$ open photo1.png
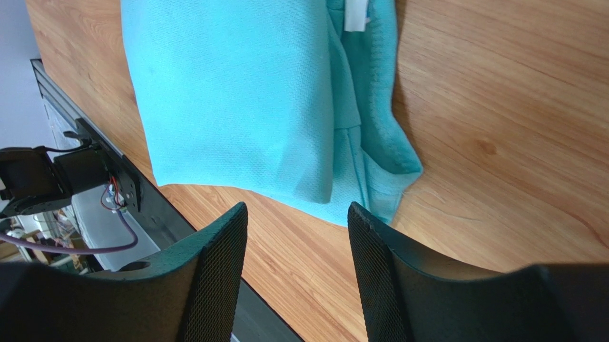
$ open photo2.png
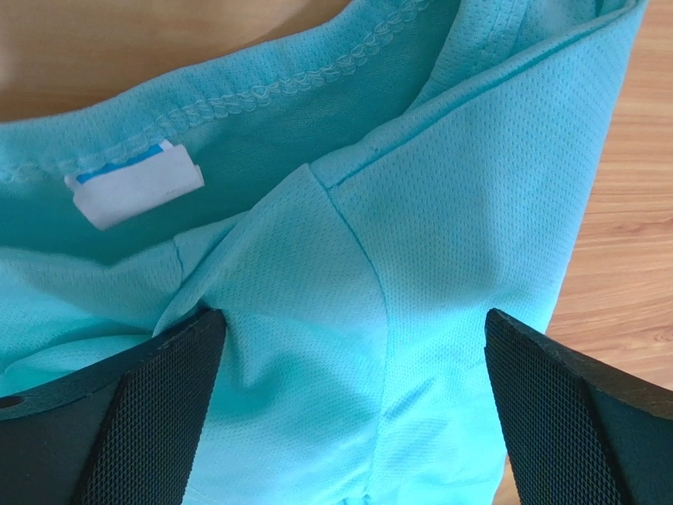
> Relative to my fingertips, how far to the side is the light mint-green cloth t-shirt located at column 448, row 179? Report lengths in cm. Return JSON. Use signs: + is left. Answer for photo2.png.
{"left_cm": -2.6}
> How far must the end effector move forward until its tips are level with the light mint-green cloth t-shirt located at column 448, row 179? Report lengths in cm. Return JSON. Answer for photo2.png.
{"value_cm": 1.5}
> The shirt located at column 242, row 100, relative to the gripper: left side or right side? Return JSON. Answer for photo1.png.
{"value": "left"}
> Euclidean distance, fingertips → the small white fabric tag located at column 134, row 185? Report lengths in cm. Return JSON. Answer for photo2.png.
{"value_cm": 7.5}
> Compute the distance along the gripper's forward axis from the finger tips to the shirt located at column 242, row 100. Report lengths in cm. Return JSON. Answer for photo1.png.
{"value_cm": 5.8}
